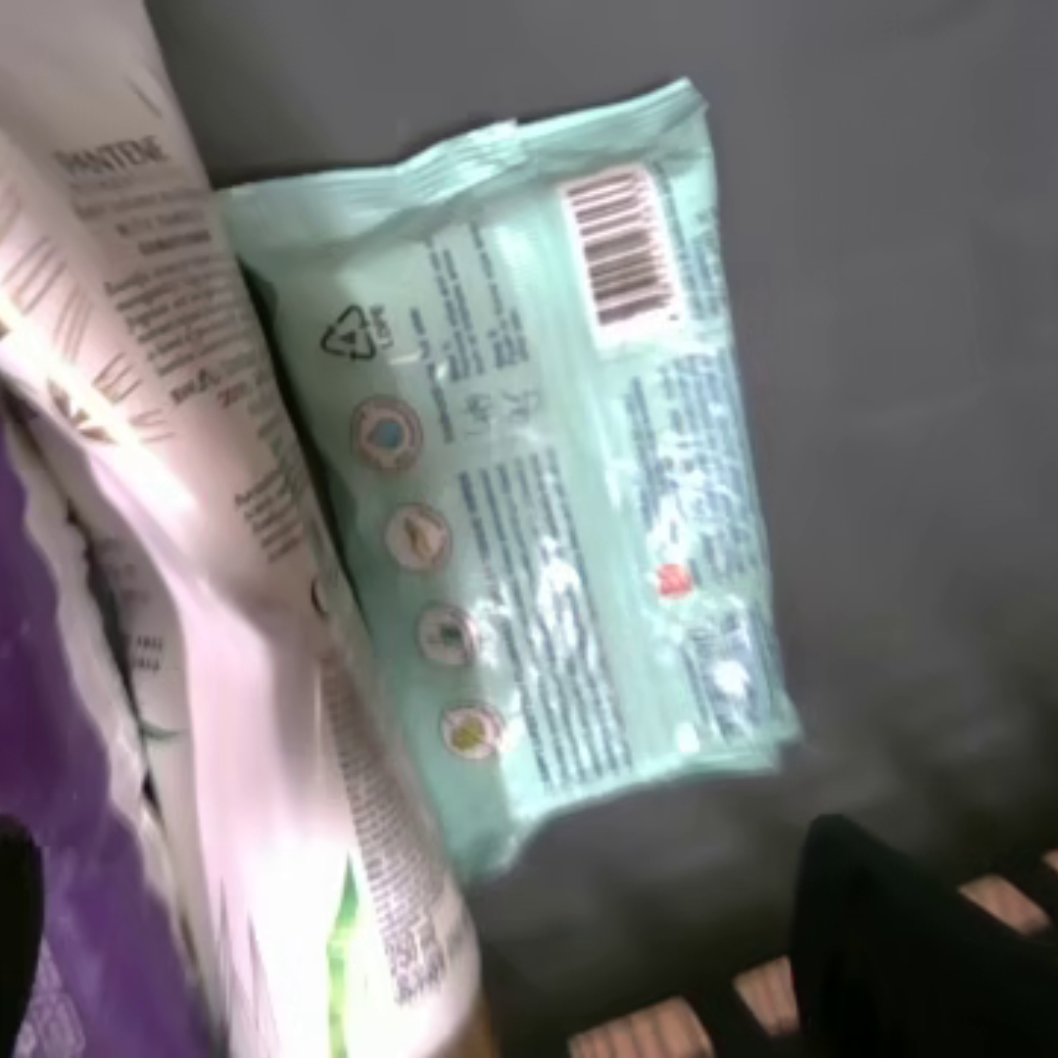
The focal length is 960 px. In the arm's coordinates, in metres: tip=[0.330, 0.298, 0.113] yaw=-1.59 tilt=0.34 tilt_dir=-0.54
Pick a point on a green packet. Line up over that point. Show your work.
Green packet: at (492, 277)
Going straight down, the gripper lands at: (316, 633)
Gap right in the image ~ 0.029 m
Gap up in the image ~ 0.065 m
Image right, in the arm's axes = (cos(yaw), sin(yaw)) = (cos(-1.59), sin(-1.59)) = (-0.019, -1.000)
Image up, in the arm's axes = (-sin(yaw), cos(yaw)) = (1.000, -0.019)
Move = gap right * image right + gap up * image up = 0.029 * (-0.019, -1.000) + 0.065 * (1.000, -0.019) = (0.064, -0.030) m
Goal = tip + move = (0.330, 0.298) + (0.064, -0.030) = (0.394, 0.268) m
Distance to move = sqrt(0.064**2 + (-0.030)**2) = 0.071 m
Lined up to begin with (within 0.02 m)? 0.071 >= 0.02, so no
